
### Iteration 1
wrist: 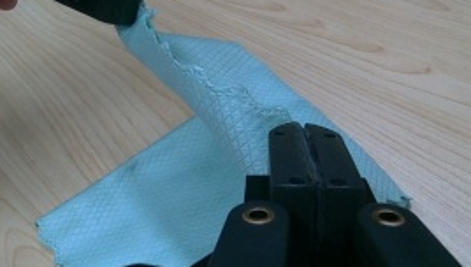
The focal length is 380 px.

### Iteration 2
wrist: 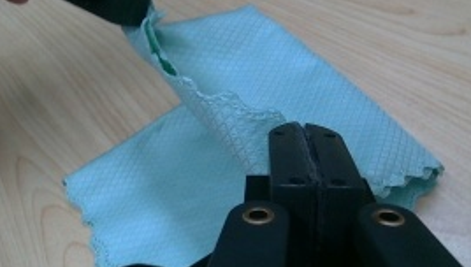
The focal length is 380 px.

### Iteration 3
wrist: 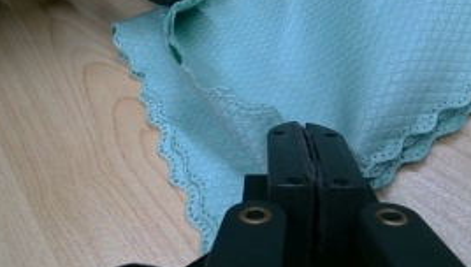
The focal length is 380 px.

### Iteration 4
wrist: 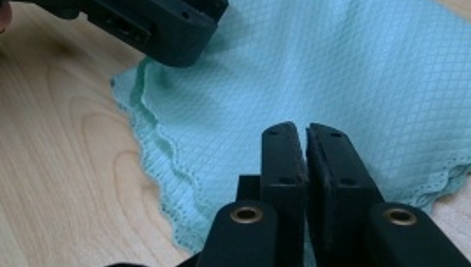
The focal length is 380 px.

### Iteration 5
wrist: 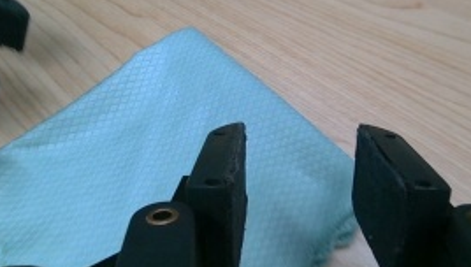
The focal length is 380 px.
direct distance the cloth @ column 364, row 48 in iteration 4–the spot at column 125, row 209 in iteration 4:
10.4 centimeters
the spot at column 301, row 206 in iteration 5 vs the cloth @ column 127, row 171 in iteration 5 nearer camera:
The spot at column 301, row 206 in iteration 5
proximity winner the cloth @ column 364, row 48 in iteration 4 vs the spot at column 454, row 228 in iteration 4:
The spot at column 454, row 228 in iteration 4
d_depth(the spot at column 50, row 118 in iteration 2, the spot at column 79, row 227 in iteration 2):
5.6 centimeters
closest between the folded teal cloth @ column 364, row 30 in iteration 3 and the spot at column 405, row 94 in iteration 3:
The spot at column 405, row 94 in iteration 3
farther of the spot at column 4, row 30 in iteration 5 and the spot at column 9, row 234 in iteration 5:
The spot at column 4, row 30 in iteration 5
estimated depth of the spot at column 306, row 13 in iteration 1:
27.4 centimeters
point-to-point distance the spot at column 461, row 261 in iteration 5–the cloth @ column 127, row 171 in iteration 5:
12.9 centimeters
